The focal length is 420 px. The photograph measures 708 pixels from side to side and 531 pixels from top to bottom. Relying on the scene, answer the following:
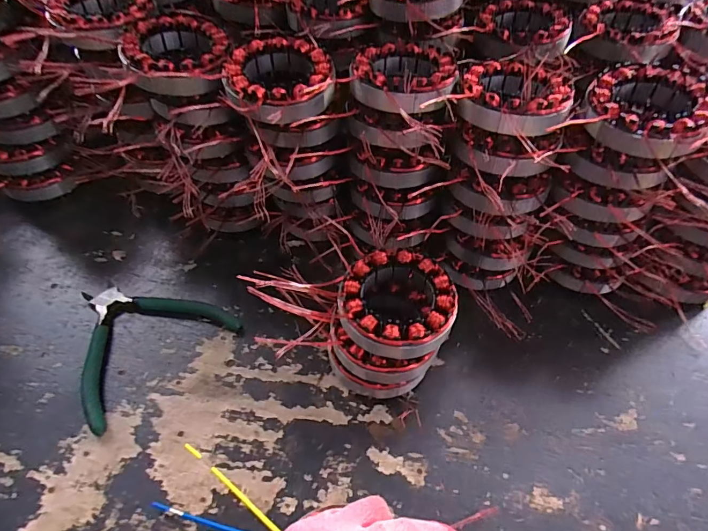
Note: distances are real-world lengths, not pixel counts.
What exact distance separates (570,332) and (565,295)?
43 millimetres

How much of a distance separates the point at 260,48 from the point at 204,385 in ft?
0.940

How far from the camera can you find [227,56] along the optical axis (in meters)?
0.342

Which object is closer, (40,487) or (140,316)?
(40,487)

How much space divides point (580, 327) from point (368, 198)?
0.238 meters

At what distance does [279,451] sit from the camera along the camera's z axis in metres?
0.325

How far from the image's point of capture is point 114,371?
14.50 inches

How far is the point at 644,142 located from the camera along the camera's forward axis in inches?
11.28

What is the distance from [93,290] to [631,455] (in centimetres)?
49.5

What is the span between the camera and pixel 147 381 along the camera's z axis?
361 mm

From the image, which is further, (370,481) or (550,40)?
(550,40)

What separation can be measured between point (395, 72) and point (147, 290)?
31.2 centimetres

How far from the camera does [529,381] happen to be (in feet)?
1.197

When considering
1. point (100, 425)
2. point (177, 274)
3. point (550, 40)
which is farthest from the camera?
point (177, 274)

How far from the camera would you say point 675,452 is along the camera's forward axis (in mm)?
325

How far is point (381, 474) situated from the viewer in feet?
1.032

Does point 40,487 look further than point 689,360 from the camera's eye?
No

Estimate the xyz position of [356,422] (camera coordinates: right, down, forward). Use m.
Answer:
(0.003, 0.128, 0.341)

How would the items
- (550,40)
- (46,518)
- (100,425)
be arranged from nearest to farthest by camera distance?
1. (46,518)
2. (100,425)
3. (550,40)

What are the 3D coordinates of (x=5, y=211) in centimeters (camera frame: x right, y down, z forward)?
(-37.7, -5.8, 46.7)

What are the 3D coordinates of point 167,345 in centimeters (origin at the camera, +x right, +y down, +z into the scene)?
(-16.7, 7.2, 38.3)

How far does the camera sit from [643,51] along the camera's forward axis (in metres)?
0.370

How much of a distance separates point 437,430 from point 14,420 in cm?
33.2
